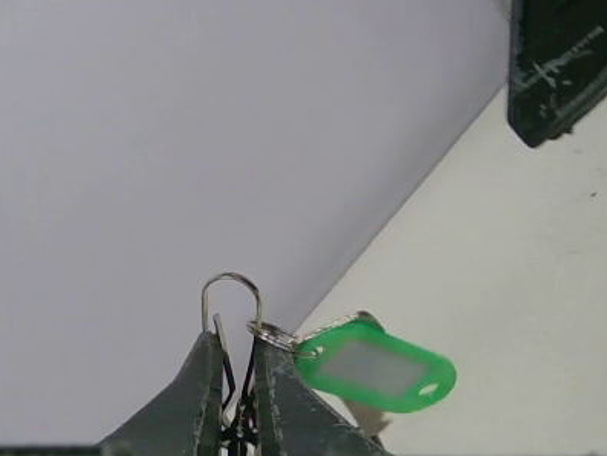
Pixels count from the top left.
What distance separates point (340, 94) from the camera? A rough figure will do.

Roughly 81 cm from the viewpoint.

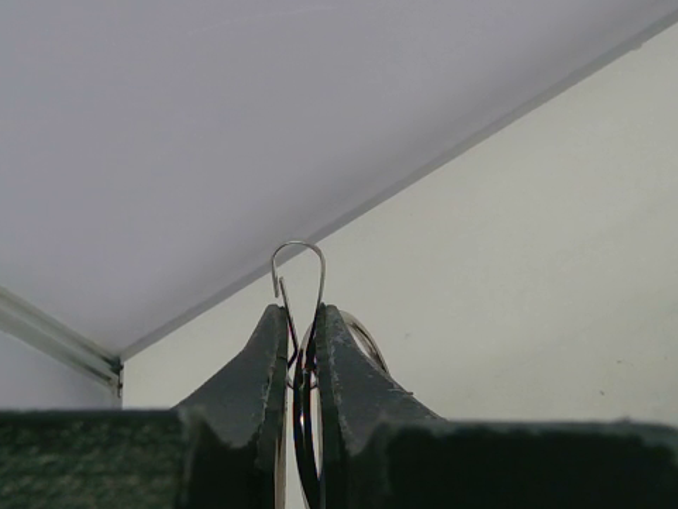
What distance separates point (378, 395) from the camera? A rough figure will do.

Roughly 9 cm from the viewpoint.

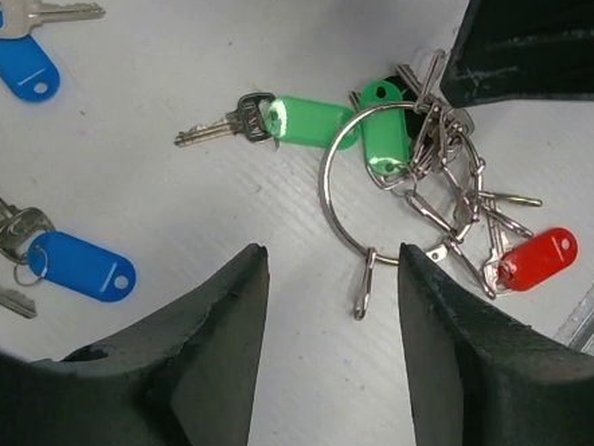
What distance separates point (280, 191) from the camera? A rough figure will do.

Roughly 26 cm from the viewpoint.

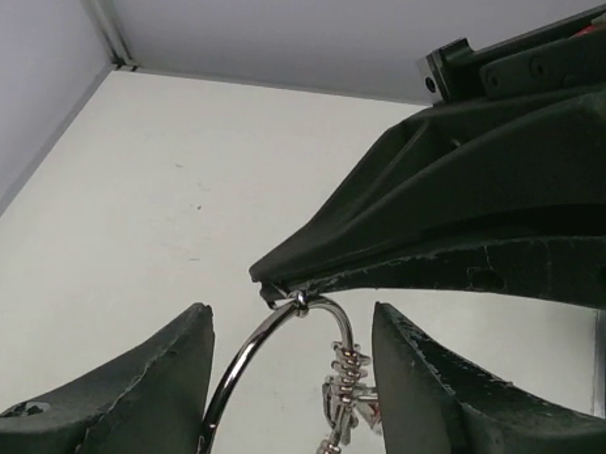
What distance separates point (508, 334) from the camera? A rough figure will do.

Roughly 49 cm from the viewpoint.

